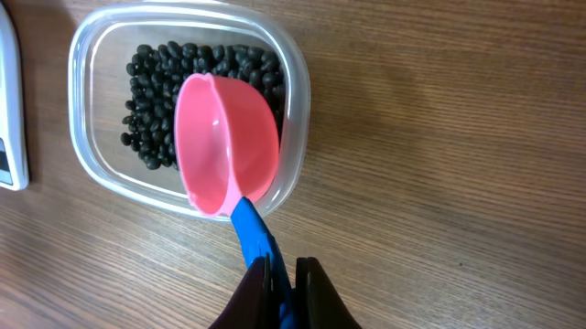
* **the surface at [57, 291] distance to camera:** 36 cm.
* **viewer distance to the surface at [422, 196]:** 20 cm.
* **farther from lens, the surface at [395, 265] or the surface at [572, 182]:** The surface at [395, 265].
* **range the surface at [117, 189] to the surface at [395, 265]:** 20 cm.
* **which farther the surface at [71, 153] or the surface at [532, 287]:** The surface at [71, 153].
